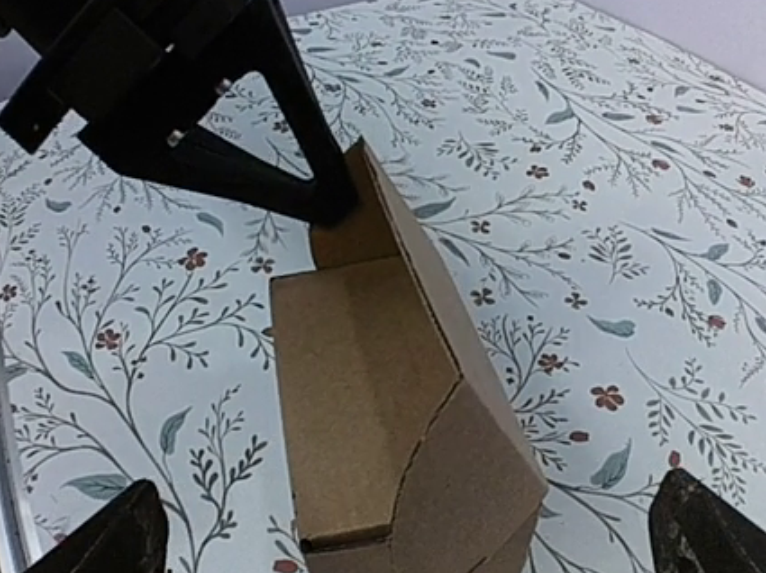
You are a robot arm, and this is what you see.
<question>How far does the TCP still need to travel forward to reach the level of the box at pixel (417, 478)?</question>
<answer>1.9 cm</answer>
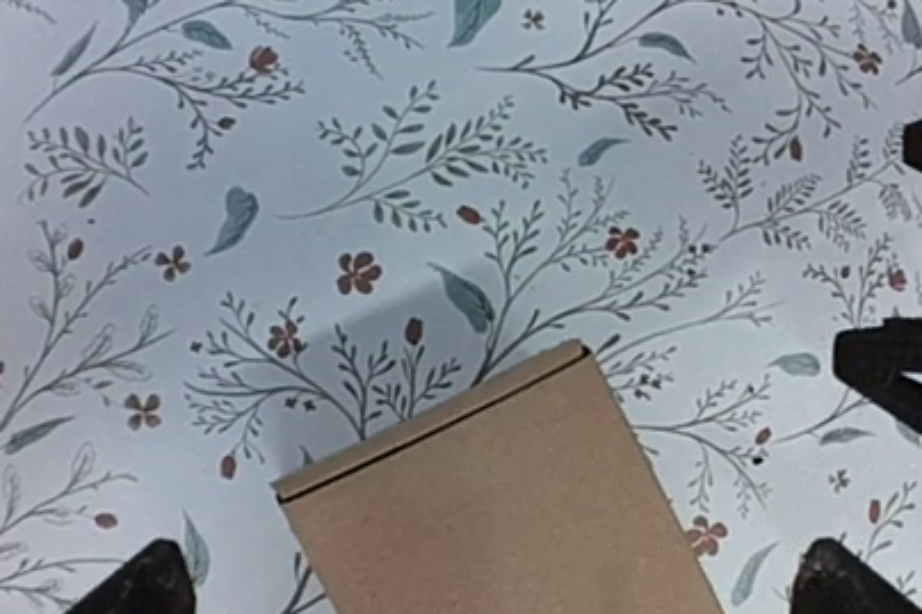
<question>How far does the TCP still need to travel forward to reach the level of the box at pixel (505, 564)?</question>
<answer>7.7 cm</answer>
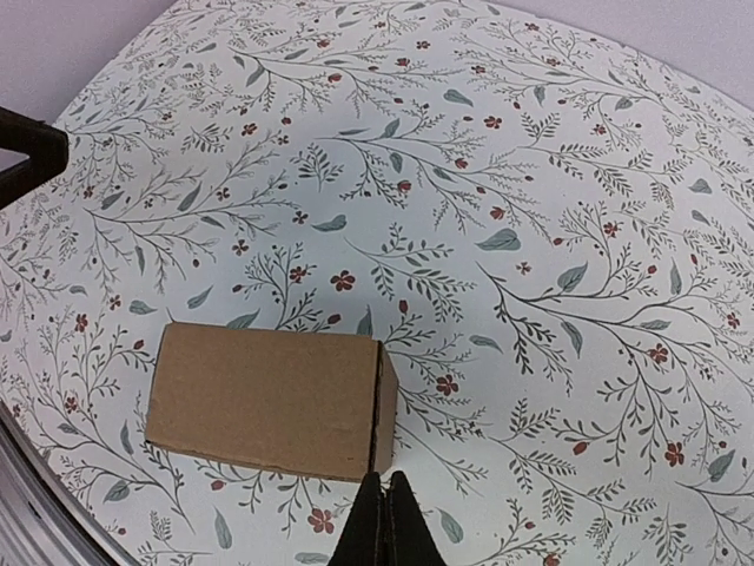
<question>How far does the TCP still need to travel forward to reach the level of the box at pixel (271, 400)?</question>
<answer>6.4 cm</answer>
